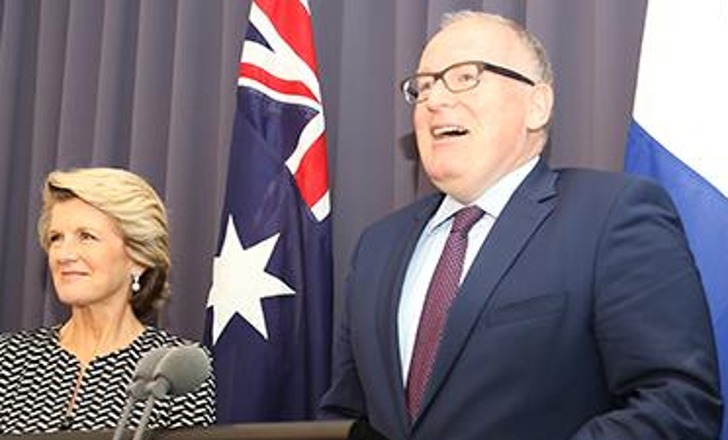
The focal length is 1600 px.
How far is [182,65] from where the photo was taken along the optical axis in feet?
13.5

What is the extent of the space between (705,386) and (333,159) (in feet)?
5.39

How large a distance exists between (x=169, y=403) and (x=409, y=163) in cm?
86

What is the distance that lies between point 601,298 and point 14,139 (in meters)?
2.63

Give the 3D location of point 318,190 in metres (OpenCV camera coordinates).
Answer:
(-0.10, -0.07, 3.58)

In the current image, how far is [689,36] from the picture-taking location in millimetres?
2996

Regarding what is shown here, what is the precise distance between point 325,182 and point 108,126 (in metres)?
0.92

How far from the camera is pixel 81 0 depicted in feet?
14.6

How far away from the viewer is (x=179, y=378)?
1.66 m

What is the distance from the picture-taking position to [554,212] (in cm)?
250

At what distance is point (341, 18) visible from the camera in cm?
383

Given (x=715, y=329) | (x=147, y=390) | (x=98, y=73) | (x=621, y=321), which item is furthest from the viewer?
(x=98, y=73)

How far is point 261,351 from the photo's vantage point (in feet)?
11.3

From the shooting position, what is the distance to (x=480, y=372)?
2.36 m

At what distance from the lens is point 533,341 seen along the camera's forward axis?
2.35 meters

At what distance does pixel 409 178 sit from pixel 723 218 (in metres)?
0.93

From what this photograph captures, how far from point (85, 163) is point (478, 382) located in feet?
7.33

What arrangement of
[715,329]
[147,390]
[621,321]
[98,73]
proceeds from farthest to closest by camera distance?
[98,73] > [715,329] > [621,321] > [147,390]

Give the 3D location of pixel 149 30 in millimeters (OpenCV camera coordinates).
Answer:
(-567, -502, 4240)

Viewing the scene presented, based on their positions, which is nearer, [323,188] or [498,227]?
[498,227]

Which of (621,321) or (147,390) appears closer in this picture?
(147,390)

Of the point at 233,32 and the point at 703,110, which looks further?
the point at 233,32

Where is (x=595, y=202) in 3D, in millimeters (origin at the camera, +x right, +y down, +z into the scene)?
(357, -27, 2469)
